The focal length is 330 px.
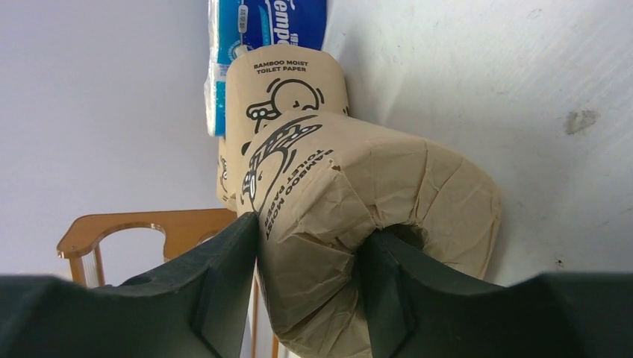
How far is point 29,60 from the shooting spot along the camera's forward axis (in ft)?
1.378

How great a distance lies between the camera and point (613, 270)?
10.4 centimetres

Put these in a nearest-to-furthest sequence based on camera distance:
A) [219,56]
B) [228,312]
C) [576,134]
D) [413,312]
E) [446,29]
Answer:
[413,312] → [228,312] → [576,134] → [446,29] → [219,56]

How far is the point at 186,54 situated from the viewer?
465 millimetres

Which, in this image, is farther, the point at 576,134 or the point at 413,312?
the point at 576,134

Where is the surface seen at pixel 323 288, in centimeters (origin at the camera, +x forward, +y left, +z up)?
(11.4, -0.3, -3.9)

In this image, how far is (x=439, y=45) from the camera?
17.9 cm

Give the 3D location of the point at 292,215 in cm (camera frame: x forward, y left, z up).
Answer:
(10.9, 0.7, -1.2)

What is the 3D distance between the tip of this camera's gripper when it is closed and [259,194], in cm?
2.5

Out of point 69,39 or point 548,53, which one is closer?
point 548,53

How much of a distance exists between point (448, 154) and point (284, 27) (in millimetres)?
260

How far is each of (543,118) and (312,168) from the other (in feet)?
0.306

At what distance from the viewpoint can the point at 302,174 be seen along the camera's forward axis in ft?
0.384

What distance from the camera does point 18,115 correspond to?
0.475 meters

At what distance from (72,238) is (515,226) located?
1.736 feet

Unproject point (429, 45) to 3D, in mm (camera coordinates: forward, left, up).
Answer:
(187, -67, 77)

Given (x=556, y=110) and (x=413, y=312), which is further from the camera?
(x=556, y=110)

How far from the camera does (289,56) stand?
245mm

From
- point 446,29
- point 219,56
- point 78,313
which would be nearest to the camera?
point 78,313

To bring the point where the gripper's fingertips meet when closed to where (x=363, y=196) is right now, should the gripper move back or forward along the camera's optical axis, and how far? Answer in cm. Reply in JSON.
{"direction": "back", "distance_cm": 4.0}

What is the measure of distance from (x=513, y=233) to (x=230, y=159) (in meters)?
0.189

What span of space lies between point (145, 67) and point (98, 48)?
5.8 cm

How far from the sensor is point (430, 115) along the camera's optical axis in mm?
187

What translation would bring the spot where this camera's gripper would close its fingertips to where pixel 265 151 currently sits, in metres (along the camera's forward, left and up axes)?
(0.016, 0.022, 0.032)

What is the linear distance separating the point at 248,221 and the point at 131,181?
0.611 meters

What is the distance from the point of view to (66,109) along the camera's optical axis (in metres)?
0.486

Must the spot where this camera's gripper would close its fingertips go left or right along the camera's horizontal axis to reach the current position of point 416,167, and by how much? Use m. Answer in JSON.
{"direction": "right", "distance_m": 0.039}
